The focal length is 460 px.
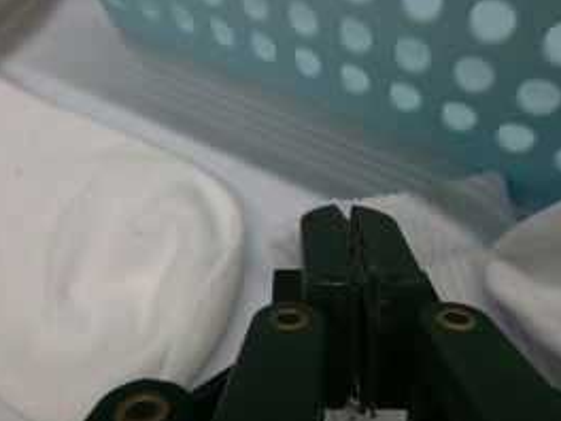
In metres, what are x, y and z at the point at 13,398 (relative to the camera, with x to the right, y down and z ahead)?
(-0.067, 0.048, 0.119)

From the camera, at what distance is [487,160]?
0.124 meters

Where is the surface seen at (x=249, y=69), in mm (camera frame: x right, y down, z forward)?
(-10, -46, 150)

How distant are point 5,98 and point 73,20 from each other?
0.042 meters

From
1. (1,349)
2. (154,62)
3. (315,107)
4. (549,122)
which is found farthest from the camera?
(154,62)

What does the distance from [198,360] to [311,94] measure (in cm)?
8.5

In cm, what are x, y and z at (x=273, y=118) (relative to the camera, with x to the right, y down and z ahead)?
(-0.2, -3.0, 15.2)

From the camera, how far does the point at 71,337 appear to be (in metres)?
0.125

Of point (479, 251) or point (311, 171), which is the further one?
point (311, 171)

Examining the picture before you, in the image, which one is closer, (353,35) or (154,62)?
(353,35)

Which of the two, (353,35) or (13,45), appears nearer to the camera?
(353,35)

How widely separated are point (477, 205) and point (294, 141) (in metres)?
0.059

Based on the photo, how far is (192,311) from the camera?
4.71 inches

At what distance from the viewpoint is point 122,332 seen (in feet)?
0.405

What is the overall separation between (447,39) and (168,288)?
9.3 centimetres

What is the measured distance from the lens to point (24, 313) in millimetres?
130

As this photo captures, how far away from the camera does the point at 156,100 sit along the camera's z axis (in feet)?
0.530

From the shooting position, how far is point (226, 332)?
4.55 inches

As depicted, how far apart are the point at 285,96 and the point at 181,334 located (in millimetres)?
85

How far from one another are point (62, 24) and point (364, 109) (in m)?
0.129

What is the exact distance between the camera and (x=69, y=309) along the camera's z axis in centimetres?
12.9

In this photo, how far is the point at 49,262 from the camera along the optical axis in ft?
0.447

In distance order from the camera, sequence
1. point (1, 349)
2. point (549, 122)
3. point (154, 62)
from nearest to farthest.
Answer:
point (549, 122) < point (1, 349) < point (154, 62)
